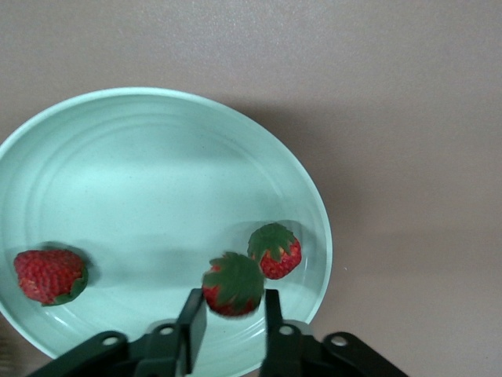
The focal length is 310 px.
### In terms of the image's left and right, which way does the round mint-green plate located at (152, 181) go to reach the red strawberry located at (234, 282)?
Right.

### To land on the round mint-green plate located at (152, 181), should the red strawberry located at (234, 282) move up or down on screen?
Up.

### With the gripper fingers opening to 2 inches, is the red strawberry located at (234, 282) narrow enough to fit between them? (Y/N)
Y.

